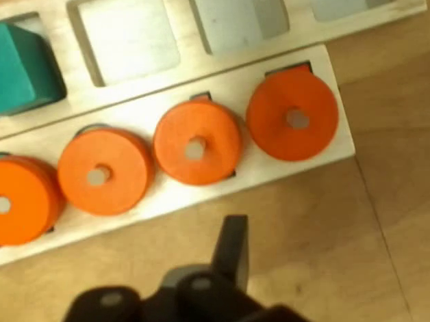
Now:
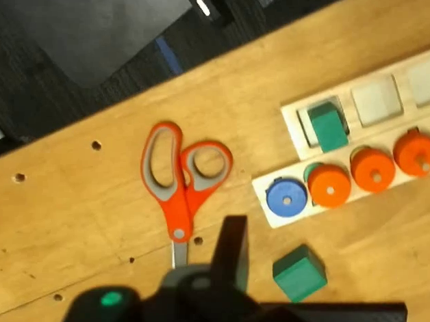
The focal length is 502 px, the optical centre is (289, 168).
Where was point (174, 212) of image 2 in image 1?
out of view
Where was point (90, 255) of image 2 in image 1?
out of view
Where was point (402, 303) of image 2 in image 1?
out of view
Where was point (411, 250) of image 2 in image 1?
out of view
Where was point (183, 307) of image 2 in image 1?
on the gripper
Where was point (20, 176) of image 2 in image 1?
out of view
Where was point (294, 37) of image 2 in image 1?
out of view
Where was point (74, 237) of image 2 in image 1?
out of view
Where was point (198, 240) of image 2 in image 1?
out of view
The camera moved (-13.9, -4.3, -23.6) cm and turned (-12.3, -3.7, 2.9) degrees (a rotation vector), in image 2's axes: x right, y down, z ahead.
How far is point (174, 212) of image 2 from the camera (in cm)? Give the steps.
Match in image 1: out of view, so can't triangulate
Depth by eye ≈ 47.3 cm
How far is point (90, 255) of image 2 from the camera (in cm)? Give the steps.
Match in image 1: out of view, so can't triangulate
Depth by eye ≈ 49.9 cm
